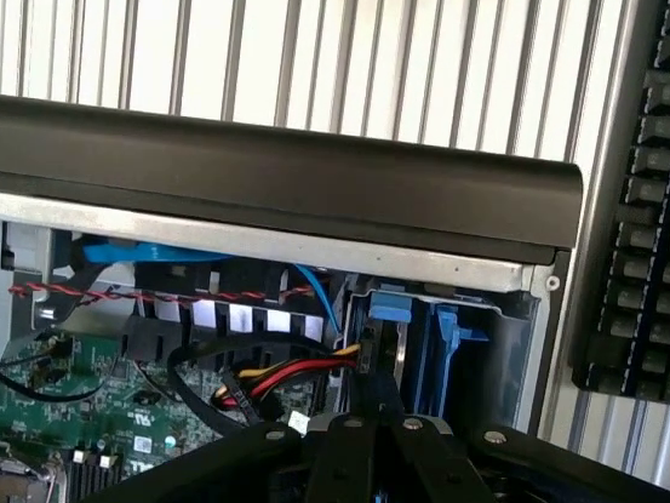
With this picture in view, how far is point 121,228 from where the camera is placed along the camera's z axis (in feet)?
0.592

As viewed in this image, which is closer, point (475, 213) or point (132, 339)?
point (475, 213)

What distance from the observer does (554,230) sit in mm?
165

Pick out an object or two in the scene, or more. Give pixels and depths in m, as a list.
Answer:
- black keyboard (663, 178): 0.295 m

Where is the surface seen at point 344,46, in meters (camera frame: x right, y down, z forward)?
(0.007, -0.145, 0.339)

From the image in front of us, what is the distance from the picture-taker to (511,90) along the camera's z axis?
12.97 inches

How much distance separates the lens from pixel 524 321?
0.616 ft

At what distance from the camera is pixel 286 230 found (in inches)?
6.89

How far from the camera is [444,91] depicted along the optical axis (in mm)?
334

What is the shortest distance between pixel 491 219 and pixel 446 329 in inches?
2.35

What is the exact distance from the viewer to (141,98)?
35.5 cm

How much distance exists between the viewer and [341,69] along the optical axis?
1.115 ft

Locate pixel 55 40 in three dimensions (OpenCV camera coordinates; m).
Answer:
(-0.210, -0.158, 0.356)

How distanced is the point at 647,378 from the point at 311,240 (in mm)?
262

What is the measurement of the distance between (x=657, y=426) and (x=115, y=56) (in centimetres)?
48.0

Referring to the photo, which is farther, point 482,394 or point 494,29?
point 494,29

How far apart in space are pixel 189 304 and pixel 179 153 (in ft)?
0.343
